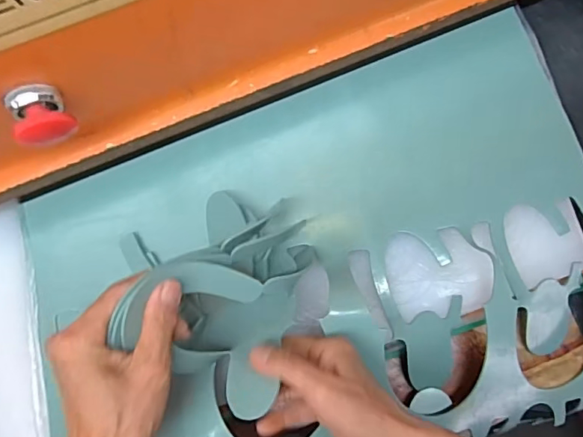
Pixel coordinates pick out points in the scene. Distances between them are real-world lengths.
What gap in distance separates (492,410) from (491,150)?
259mm

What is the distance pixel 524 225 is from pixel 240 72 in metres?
0.31

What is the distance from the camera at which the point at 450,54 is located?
1.697 feet

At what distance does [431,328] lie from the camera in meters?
0.47

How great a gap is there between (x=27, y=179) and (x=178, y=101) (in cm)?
13.8

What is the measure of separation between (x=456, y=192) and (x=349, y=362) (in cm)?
21.8

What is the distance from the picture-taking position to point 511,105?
19.67 inches

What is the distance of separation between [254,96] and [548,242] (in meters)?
0.32

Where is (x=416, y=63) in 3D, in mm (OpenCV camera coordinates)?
(131, -156, 520)

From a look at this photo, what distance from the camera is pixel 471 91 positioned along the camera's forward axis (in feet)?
1.67

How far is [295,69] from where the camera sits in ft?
1.48

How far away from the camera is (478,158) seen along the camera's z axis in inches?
19.58

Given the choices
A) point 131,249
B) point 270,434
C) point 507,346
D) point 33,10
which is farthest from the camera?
point 131,249

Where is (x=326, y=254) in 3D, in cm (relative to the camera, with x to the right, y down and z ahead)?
(3.5, 3.5, 47.0)

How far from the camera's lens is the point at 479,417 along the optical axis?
0.46 metres

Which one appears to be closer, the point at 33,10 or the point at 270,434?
the point at 33,10

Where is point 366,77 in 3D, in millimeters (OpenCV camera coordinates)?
(80, -142, 524)

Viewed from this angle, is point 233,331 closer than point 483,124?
Yes

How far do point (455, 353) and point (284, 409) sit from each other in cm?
21.0

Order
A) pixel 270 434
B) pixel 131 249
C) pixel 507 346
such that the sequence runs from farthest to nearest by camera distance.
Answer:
pixel 131 249 → pixel 507 346 → pixel 270 434

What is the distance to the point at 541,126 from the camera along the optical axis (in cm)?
49.3

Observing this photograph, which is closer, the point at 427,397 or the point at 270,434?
the point at 270,434

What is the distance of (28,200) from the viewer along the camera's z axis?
51.2 cm
